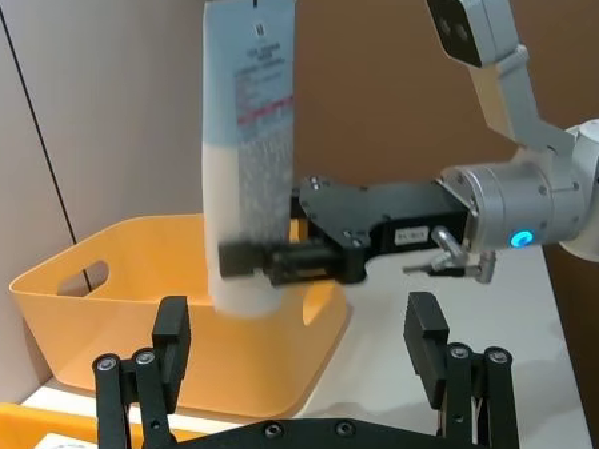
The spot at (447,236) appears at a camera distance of 308 mm.
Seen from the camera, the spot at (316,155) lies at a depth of 937 mm.
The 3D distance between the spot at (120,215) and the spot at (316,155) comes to 386 mm.
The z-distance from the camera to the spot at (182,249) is 641 mm.
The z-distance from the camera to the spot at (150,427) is 147 mm.
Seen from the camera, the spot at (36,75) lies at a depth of 551 mm.
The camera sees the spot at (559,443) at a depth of 384 mm.
